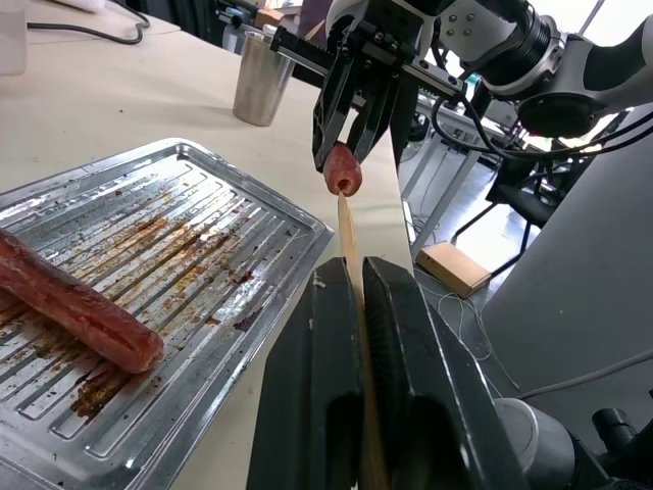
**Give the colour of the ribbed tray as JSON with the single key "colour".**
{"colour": "silver"}

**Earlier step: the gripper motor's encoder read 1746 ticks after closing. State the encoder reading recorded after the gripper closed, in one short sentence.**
The encoder read 1746 ticks.

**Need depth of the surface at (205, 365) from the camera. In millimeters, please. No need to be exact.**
around 173 millimeters

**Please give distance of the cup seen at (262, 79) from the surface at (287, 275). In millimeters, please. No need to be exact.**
around 281 millimeters

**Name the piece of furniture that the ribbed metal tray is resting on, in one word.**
Table

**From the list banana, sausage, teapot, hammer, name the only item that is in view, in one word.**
Sausage

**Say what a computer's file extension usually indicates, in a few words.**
The type of file

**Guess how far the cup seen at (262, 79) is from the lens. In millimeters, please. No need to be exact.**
around 437 millimeters

